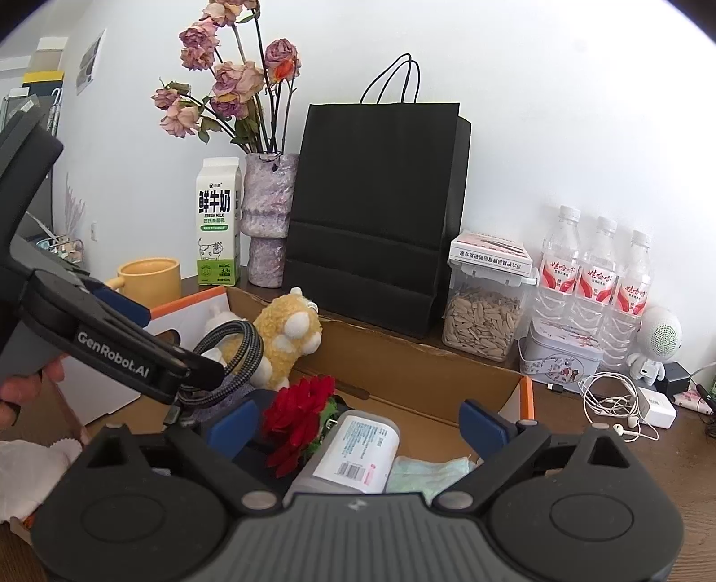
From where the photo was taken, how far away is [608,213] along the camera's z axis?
1.295 feet

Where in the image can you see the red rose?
(300, 412)

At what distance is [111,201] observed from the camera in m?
1.085

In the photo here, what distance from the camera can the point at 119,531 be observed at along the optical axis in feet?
0.111

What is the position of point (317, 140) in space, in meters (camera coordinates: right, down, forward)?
(-0.063, -0.237, 0.486)

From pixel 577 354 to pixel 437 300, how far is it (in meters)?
0.207

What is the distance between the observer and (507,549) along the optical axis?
36mm

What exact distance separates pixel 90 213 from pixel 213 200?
1.291m

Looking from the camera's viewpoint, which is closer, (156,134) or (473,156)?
(473,156)

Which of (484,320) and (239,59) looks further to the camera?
(239,59)

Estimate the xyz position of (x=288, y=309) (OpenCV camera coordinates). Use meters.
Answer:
(-0.058, 0.015, 0.278)

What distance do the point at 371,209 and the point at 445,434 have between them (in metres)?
0.318

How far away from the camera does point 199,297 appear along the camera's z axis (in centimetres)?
32.8

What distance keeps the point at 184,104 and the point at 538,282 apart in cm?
64.1

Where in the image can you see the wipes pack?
(356, 453)

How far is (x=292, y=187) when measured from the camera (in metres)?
0.538

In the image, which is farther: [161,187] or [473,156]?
[161,187]

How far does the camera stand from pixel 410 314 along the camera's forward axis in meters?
0.462

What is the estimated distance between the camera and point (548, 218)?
44.5 centimetres
